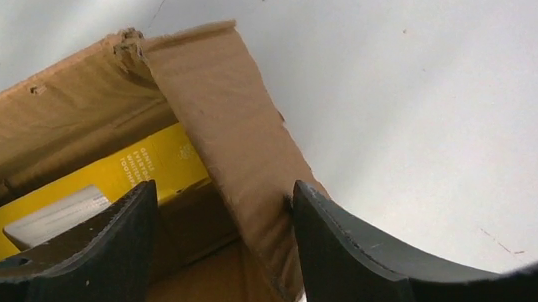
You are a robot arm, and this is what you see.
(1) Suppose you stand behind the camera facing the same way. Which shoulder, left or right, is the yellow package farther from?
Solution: Right
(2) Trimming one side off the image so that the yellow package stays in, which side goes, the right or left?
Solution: Right
